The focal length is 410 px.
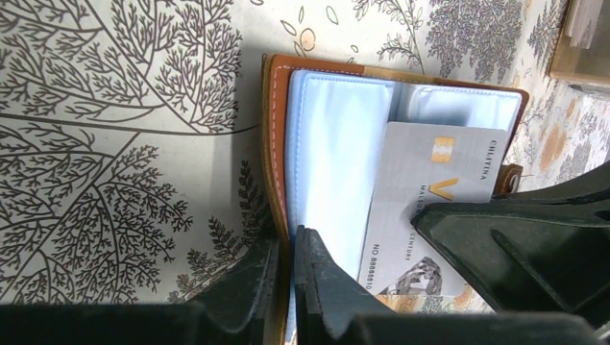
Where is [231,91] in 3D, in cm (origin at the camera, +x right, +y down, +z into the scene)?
(-2.2, -2.4, 12.3)

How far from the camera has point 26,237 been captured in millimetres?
93

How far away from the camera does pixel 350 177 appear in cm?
16.1

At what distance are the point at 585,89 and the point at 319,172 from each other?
358 mm

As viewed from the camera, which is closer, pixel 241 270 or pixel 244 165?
pixel 241 270

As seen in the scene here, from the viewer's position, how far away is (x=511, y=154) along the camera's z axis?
328 millimetres

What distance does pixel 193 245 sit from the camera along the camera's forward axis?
12.8 cm

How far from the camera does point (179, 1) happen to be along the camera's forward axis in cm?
10.5

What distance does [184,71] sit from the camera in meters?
0.111

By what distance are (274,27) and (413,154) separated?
79 millimetres

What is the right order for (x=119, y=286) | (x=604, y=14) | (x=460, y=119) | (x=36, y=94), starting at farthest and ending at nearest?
(x=604, y=14) → (x=460, y=119) → (x=119, y=286) → (x=36, y=94)

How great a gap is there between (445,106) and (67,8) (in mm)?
137

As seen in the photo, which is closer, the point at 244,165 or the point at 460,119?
the point at 244,165

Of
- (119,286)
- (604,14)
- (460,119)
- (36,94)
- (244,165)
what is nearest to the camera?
(36,94)

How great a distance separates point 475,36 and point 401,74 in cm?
8.3

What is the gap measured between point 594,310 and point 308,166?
14.0 centimetres

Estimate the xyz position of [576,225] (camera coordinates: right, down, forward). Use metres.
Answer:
(0.115, 0.022, 0.175)

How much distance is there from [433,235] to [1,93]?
0.538 ft

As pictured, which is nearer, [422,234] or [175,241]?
[175,241]

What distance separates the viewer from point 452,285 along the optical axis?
8.25 inches

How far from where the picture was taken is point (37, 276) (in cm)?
9.7

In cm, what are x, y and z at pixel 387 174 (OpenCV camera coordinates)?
(3.5, 0.1, 17.4)

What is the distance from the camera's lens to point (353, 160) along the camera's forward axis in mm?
158
